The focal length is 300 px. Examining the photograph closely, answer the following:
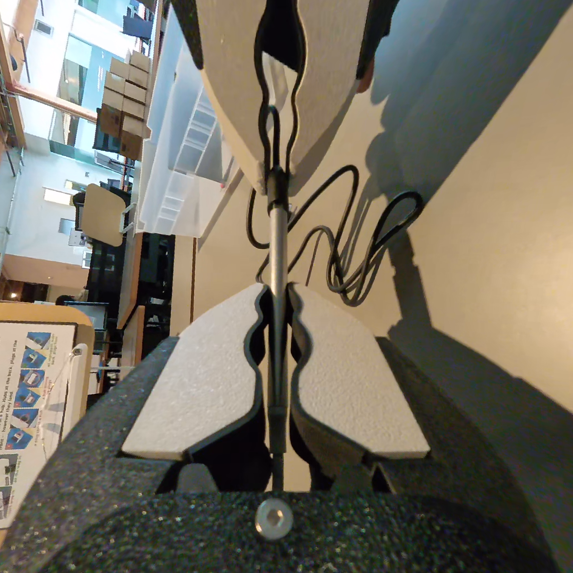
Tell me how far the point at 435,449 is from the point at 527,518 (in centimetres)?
1.6

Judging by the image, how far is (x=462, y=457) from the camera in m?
0.060

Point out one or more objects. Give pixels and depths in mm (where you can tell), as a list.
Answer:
- tan worktop (528, 225): 128 mm
- clear plastic bin (186, 170)

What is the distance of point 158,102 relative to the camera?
531 mm

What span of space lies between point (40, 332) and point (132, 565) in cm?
55.9

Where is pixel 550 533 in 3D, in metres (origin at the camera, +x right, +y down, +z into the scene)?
(0.092, 0.087, 0.101)

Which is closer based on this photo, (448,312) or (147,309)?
(448,312)

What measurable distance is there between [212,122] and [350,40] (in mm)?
274

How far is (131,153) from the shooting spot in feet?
8.183

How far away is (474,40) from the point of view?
0.538 feet

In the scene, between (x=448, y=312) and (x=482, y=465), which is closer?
(x=482, y=465)

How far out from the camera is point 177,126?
35.3 centimetres

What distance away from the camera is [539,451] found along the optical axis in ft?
0.356

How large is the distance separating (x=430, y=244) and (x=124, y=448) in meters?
0.159

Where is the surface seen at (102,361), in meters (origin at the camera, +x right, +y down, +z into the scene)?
(-2.203, 0.922, 3.494)

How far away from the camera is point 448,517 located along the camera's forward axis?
0.049 meters

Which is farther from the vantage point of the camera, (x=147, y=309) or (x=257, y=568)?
(x=147, y=309)

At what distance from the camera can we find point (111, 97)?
2307 millimetres
